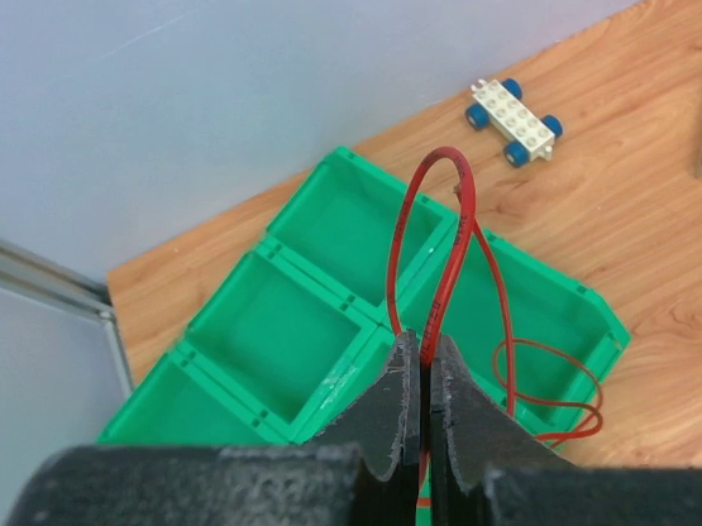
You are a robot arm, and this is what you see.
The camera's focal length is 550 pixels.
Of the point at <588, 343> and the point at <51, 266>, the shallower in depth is the point at <588, 343>.
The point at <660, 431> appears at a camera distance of 44.1 centimetres.
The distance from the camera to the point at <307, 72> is 51.8 centimetres.
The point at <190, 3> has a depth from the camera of 42.4 centimetres.
